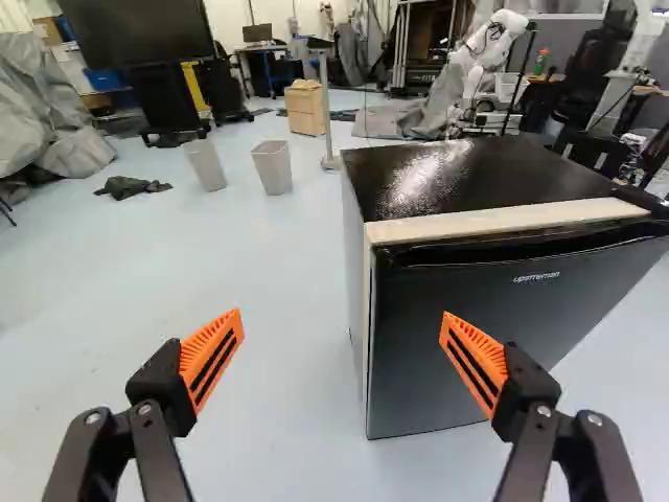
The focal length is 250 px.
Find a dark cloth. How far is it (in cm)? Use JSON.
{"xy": [131, 187], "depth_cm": 231.4}
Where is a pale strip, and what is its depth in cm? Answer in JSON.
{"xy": [502, 222], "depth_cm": 35.3}
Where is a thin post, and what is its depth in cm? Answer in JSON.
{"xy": [327, 115], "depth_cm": 225.1}
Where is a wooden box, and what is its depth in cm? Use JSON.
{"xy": [306, 107], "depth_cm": 314.9}
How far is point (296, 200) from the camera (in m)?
2.09
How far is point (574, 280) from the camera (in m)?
0.38
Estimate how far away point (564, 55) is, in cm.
227.3
